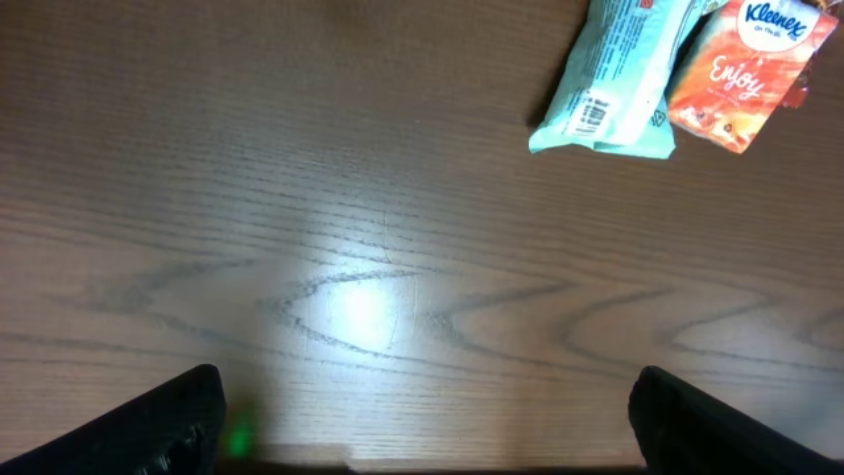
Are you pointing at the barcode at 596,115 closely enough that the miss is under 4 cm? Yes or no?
No

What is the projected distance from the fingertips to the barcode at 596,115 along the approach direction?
About 16.1 cm.

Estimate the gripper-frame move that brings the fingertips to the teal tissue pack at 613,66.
Estimate: 9.5 cm to the right, 5.6 cm up and 15.9 cm forward.

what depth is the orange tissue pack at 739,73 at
It's 22.7 cm away.

